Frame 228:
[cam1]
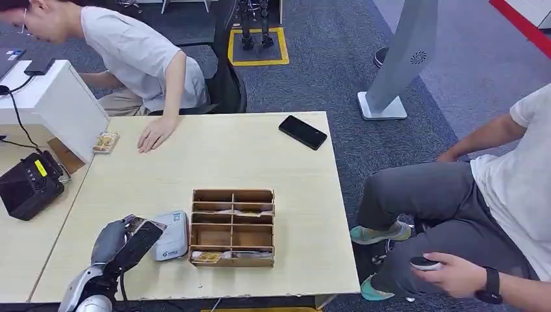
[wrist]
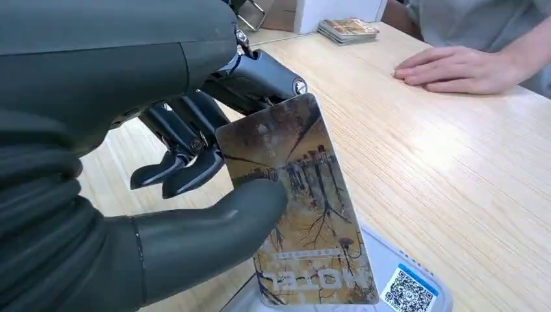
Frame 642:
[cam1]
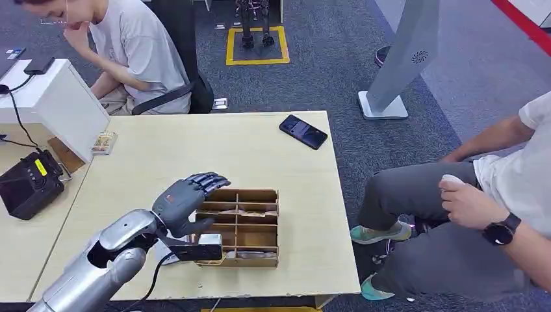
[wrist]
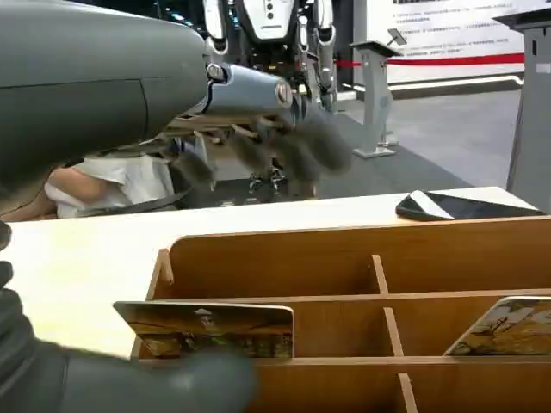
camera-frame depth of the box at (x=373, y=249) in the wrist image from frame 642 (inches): 7.0
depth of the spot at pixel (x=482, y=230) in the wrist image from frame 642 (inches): 6.9
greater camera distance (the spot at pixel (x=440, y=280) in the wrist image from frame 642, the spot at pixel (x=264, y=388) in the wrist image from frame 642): spot at pixel (x=440, y=280) in the wrist image from frame 642
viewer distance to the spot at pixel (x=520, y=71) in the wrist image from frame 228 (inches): 15.4
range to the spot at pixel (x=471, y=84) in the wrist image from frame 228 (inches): 15.6
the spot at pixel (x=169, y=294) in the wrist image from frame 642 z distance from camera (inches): 7.2
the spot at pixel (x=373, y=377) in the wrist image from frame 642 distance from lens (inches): 5.4
